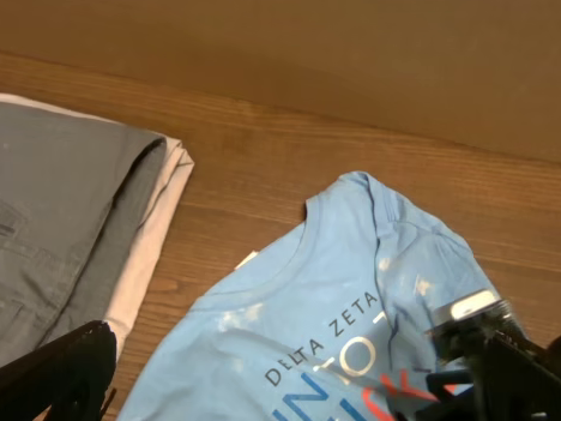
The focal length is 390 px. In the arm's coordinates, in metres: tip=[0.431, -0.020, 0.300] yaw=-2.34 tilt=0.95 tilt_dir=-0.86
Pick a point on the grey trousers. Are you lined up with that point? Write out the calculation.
Grey trousers: pixel (35, 176)
Where the gripper would land if lowered straight down: (259, 394)
Offset right in the picture ≈ -0.221 m
Offset up in the picture ≈ 0.175 m
Picture right, in the arm's axes = (cos(yaw), sin(yaw)) = (cos(-2.34), sin(-2.34)) = (-0.696, -0.718)
Picture up, in the arm's axes = (-sin(yaw), cos(yaw)) = (0.718, -0.696)
Move = offset right * picture right + offset up * picture up = -0.221 * (-0.696, -0.718) + 0.175 * (0.718, -0.696) = (0.279, 0.037) m
New position = tip + move = (0.431, -0.020) + (0.279, 0.037) = (0.710, 0.017) m
Distance to move = sqrt(0.279^2 + 0.037^2) = 0.281 m
Lined up (within 0.02 m)? 0.281 >= 0.02, so no
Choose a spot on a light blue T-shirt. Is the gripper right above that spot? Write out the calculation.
Light blue T-shirt: pixel (299, 344)
Where the gripper would land if lowered straight down: (259, 394)
Offset right in the picture ≈ 0.038 m
Offset up in the picture ≈ 0.046 m
Picture right, in the arm's axes = (cos(yaw), sin(yaw)) = (cos(-2.34), sin(-2.34)) = (-0.696, -0.718)
Picture up, in the arm's axes = (-sin(yaw), cos(yaw)) = (0.718, -0.696)
Move = offset right * picture right + offset up * picture up = 0.038 * (-0.696, -0.718) + 0.046 * (0.718, -0.696) = (0.007, -0.059) m
New position = tip + move = (0.431, -0.020) + (0.007, -0.059) = (0.438, -0.079) m
Distance to move = sqrt(0.007^2 + (-0.059)^2) = 0.059 m
Lined up (within 0.02 m)? 0.059 >= 0.02, so no
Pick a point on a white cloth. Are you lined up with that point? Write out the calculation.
White cloth: pixel (131, 287)
Where the gripper would land if lowered straight down: (259, 394)
Offset right in the picture ≈ -0.132 m
Offset up in the picture ≈ 0.093 m
Picture right, in the arm's axes = (cos(yaw), sin(yaw)) = (cos(-2.34), sin(-2.34)) = (-0.696, -0.718)
Picture up, in the arm's axes = (-sin(yaw), cos(yaw)) = (0.718, -0.696)
Move = offset right * picture right + offset up * picture up = -0.132 * (-0.696, -0.718) + 0.093 * (0.718, -0.696) = (0.159, 0.030) m
New position = tip + move = (0.431, -0.020) + (0.159, 0.030) = (0.590, 0.010) m
Distance to move = sqrt(0.159^2 + 0.030^2) = 0.162 m
Lined up (within 0.02 m)? 0.162 >= 0.02, so no
